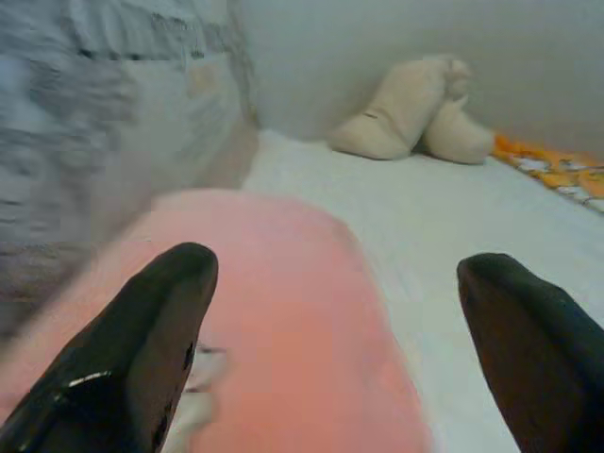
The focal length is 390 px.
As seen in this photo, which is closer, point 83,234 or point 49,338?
point 49,338

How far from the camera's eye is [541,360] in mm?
68

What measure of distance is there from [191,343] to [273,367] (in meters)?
0.132

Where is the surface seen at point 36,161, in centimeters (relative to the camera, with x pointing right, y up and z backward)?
(-17.3, 4.2, -24.7)

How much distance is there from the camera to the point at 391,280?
0.522 meters

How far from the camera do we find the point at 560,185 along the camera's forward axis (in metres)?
1.004

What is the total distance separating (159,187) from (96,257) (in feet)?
0.476

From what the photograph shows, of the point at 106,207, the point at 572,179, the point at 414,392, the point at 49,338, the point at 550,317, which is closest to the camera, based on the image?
the point at 550,317

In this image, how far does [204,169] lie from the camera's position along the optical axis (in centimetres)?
62.2

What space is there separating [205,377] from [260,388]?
29 millimetres

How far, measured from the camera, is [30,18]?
0.252m

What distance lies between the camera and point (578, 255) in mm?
663

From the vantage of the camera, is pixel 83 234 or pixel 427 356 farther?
pixel 427 356

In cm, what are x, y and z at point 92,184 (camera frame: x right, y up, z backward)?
(-17.0, 3.4, -30.7)

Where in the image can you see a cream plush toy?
[415, 108]

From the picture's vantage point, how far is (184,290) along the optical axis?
0.081 metres

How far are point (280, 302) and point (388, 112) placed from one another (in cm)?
97.2

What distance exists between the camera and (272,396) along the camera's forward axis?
19.9cm
